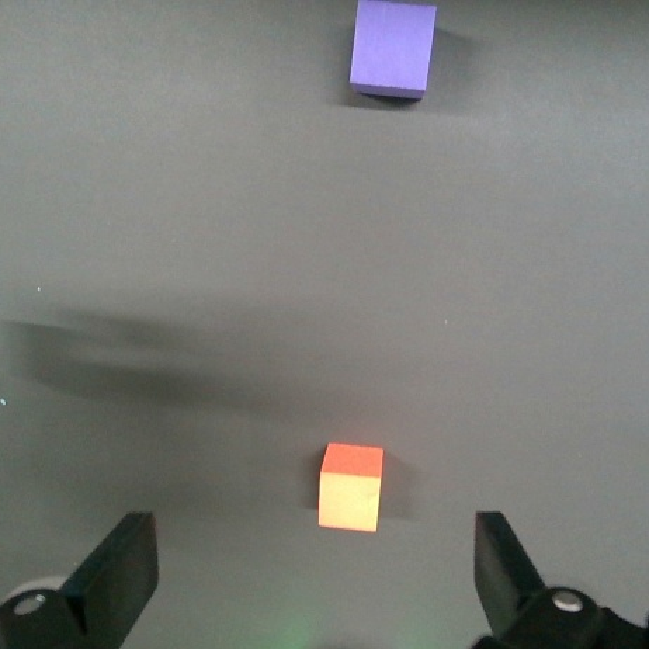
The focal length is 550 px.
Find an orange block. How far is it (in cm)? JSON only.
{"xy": [351, 488], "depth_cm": 54.0}
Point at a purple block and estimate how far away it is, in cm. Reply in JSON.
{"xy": [391, 47], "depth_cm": 42.1}
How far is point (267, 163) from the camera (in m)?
0.514
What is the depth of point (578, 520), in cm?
59.0
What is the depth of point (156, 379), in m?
0.595
